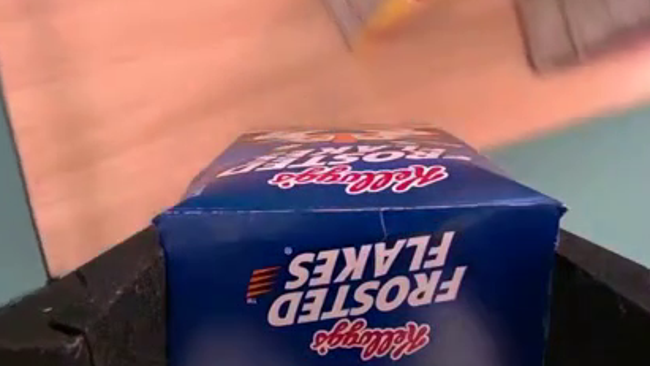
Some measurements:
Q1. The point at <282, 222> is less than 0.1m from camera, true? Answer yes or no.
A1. yes

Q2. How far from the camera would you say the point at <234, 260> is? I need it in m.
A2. I'd say 0.078m.

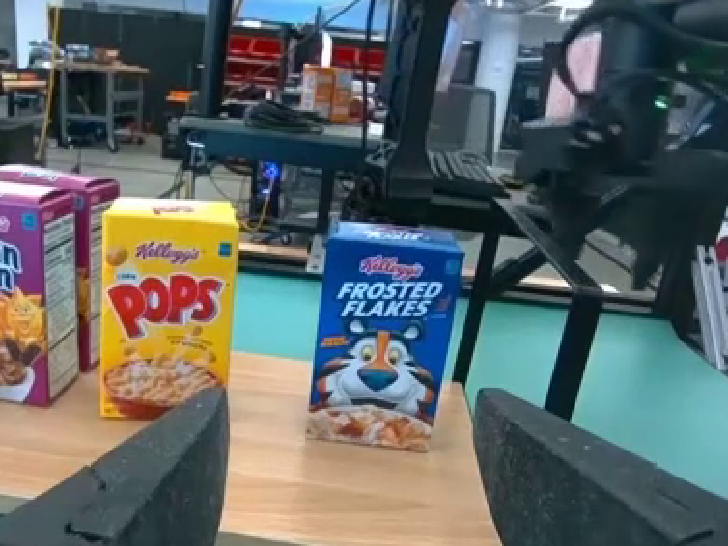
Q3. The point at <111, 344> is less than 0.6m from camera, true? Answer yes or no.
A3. yes

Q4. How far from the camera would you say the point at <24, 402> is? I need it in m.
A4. I'd say 0.345m.

